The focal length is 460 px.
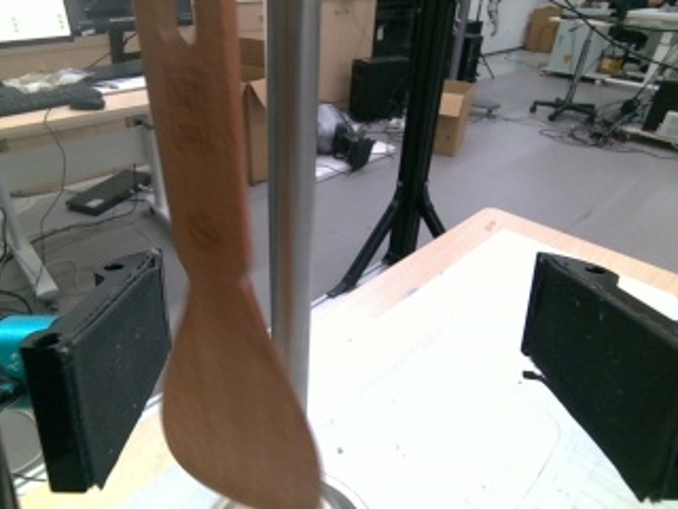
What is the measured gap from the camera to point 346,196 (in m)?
2.34

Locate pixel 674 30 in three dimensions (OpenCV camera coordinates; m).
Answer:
(2.467, -1.652, 3.593)

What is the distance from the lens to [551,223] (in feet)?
7.36

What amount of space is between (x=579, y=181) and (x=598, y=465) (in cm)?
256.7

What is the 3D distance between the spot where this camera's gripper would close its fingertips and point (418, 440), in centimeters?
37.8

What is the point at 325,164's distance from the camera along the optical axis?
259.0 centimetres

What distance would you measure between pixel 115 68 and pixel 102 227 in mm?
674

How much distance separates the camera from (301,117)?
6.57 inches

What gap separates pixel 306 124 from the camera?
0.17 meters

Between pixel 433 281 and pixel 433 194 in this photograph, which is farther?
pixel 433 194

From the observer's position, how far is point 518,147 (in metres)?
3.09

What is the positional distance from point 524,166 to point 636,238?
0.83 meters

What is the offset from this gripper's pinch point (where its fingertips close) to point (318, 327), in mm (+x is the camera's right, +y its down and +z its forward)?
(-26, 83, 454)

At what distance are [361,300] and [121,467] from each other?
342mm

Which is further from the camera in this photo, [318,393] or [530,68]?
[530,68]

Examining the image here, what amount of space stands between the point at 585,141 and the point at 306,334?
357.4cm

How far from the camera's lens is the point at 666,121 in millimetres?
3150

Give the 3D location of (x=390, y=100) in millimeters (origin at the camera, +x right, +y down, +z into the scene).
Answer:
(372, -1122, 3398)

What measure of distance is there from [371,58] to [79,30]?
2215 mm

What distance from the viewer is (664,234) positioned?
221.0cm

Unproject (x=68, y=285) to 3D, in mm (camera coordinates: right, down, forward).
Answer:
(-978, 111, 1584)

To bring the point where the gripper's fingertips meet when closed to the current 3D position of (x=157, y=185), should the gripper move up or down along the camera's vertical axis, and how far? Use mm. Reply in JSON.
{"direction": "up", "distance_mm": 305}

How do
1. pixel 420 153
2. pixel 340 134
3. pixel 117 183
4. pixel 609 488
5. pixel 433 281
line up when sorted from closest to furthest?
pixel 609 488
pixel 433 281
pixel 420 153
pixel 117 183
pixel 340 134

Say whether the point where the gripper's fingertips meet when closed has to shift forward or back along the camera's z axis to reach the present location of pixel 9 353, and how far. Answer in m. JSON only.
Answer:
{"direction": "back", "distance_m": 0.047}

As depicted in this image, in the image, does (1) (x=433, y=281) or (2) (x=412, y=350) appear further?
(1) (x=433, y=281)

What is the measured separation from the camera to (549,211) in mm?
2355

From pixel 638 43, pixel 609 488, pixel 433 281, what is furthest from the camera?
pixel 638 43
